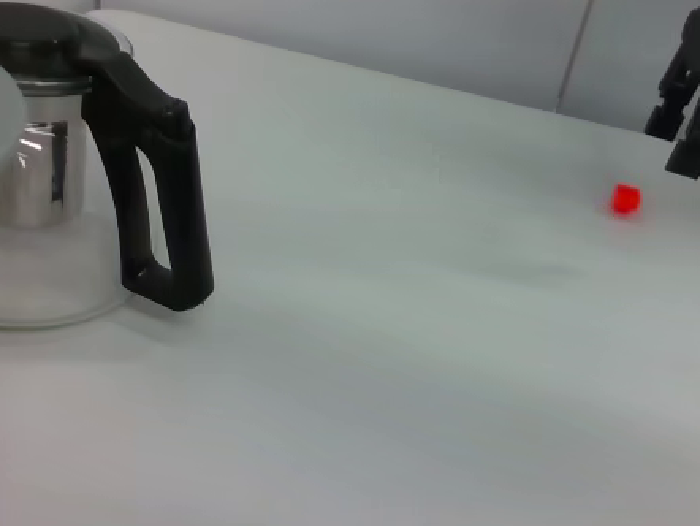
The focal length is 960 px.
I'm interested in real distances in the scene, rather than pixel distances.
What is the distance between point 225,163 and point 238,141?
3.5 cm

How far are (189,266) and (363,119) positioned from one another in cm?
29.5

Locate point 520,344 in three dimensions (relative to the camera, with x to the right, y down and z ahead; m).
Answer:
(0.082, 0.039, 0.467)

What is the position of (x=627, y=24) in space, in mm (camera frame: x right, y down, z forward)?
(205, -176, 726)

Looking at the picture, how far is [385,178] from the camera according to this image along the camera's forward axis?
1.960ft

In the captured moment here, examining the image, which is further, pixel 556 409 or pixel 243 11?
pixel 243 11

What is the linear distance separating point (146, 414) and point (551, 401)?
17.9 cm

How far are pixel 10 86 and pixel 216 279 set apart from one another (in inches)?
11.97

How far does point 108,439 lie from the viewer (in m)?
0.364

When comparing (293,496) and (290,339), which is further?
(290,339)

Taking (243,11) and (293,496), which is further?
(243,11)

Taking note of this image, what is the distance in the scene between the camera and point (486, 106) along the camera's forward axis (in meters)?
0.729

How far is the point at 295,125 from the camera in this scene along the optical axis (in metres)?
0.639

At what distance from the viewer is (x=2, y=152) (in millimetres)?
147

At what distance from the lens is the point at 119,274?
451 millimetres

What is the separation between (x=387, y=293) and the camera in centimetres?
48.4

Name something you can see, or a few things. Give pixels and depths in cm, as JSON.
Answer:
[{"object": "small red block", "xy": [627, 200], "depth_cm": 61.3}]

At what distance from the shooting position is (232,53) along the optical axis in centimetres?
73.2
